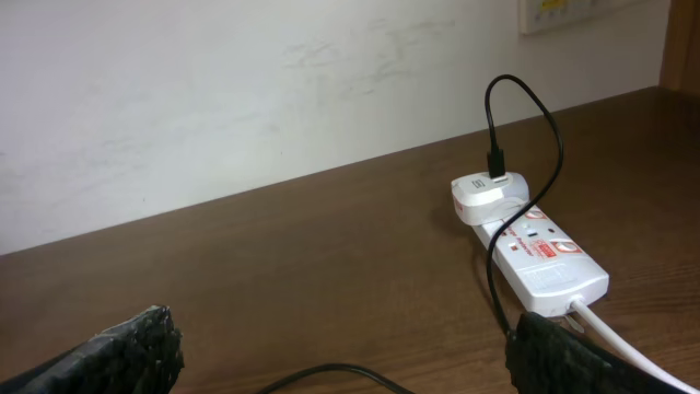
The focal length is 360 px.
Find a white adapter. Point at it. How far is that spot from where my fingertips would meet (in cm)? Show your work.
Where the fingertips would meet: pixel (346, 326), depth ≈ 9.5 cm
White adapter: pixel (489, 198), depth ≈ 34.4 cm
Forward = object depth − fingertip depth = 34.4 − 9.5 = 24.9 cm
Right of the fingertips ≈ 13.9 cm
Down from the fingertips ≈ -3.2 cm
Total distance = √(forward² + right² + down²) = √(24.9² + 13.9² + (-3.2)²) = 28.7 cm
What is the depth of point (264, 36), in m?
0.53
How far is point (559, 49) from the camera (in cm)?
56.8
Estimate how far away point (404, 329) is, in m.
0.30
